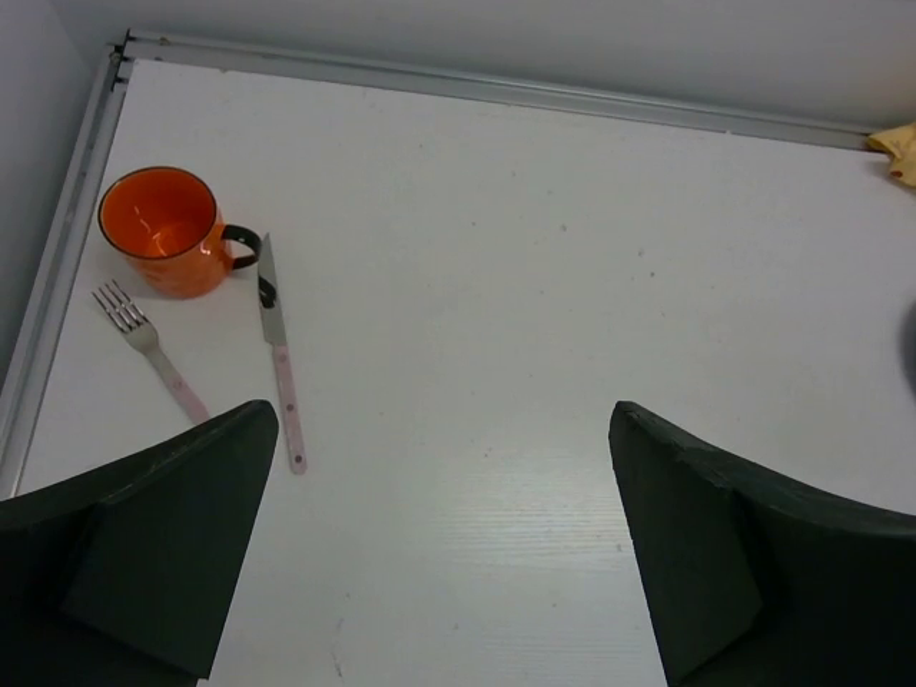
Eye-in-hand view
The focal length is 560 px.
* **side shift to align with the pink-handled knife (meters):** left 0.169
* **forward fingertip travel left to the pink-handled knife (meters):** 0.271
